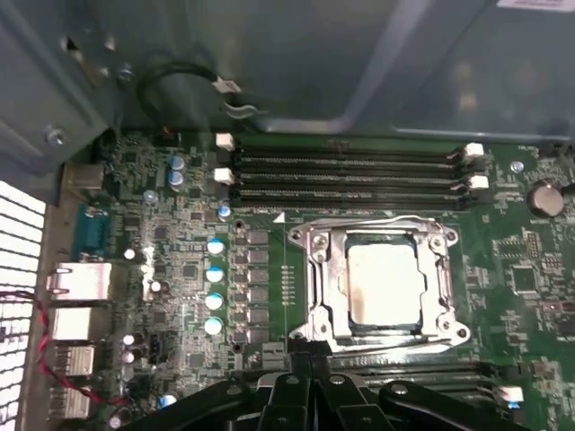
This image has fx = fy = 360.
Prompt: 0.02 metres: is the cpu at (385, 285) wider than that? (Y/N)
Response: Y

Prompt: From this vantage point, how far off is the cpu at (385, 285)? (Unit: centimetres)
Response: I'd estimate 19.7 centimetres.

